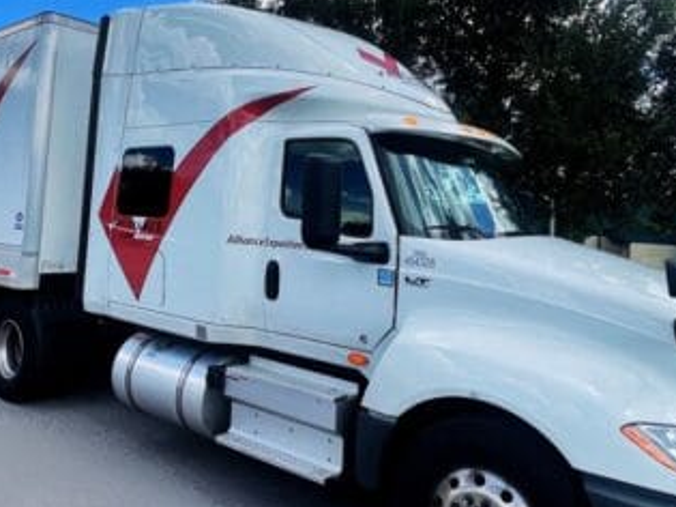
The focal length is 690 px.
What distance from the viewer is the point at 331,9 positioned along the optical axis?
10.4 meters

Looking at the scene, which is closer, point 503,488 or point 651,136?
point 503,488

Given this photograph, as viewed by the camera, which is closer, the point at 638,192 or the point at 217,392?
the point at 217,392

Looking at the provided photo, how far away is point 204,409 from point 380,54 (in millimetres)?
3295

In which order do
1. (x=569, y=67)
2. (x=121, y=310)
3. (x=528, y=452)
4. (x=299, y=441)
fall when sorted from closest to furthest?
(x=528, y=452), (x=299, y=441), (x=121, y=310), (x=569, y=67)

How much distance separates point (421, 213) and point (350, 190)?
47cm

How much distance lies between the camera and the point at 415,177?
14.5ft

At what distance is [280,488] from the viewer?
17.0 ft

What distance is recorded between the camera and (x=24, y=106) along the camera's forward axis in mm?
6167

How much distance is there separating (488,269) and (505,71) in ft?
21.9

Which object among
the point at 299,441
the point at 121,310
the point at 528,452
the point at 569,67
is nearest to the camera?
the point at 528,452

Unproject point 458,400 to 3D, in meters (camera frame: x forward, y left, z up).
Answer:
(3.67, -0.59, -0.73)

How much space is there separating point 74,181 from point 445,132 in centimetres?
363

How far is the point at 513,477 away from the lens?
3.43 meters

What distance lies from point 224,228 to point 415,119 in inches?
60.2

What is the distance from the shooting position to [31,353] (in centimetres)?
629

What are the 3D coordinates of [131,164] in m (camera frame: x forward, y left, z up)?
(5.60, 1.74, 0.75)

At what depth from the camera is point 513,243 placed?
4310mm

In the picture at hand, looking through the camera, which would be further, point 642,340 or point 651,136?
point 651,136

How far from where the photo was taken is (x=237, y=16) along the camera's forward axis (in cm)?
514

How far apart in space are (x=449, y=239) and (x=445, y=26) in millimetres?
6789

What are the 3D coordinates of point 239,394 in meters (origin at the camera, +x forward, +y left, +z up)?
(4.75, 0.69, -0.95)

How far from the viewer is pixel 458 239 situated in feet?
13.9
